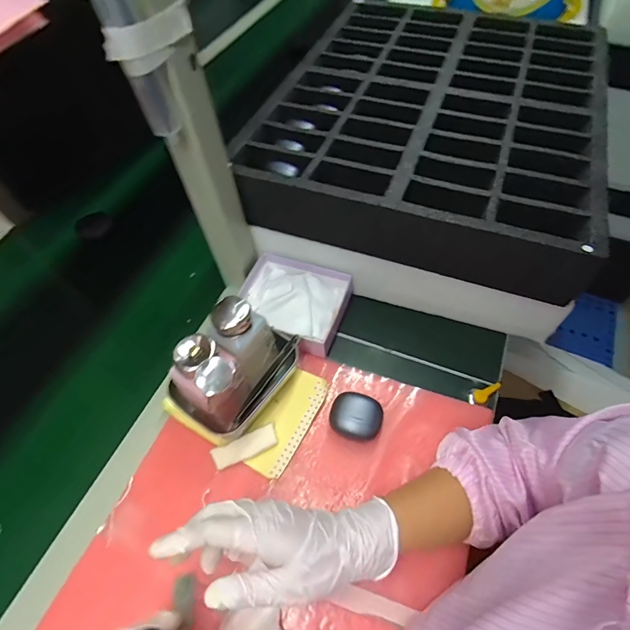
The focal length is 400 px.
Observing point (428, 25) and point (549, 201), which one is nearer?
point (549, 201)

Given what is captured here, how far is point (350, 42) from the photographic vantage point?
0.629 metres

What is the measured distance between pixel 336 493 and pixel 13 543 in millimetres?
639

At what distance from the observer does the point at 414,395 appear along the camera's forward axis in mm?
459

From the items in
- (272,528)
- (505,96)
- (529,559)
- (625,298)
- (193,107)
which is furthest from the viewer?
(625,298)

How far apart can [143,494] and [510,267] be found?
46.0 cm

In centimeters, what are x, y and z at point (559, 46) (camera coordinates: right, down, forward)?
(35.9, -39.3, 57.6)

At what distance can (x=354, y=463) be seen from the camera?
1.386 ft

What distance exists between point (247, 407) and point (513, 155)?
43.0cm

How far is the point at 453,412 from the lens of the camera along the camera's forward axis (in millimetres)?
448

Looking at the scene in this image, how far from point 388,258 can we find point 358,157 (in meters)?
0.126

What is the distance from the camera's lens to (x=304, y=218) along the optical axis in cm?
48.6

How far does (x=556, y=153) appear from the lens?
0.455 meters

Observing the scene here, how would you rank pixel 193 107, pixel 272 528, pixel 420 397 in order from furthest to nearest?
1. pixel 420 397
2. pixel 193 107
3. pixel 272 528

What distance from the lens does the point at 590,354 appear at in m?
1.267

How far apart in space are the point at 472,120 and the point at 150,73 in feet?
1.264

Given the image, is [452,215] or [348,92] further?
[348,92]

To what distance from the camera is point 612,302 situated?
52.57 inches

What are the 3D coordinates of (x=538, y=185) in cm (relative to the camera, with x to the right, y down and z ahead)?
(24.4, -14.1, 42.7)

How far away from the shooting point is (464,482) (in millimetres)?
344

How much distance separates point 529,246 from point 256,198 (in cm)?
30.8

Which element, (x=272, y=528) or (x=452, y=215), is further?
(x=452, y=215)

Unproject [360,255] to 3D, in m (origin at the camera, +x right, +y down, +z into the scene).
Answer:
(0.058, -0.075, 0.497)
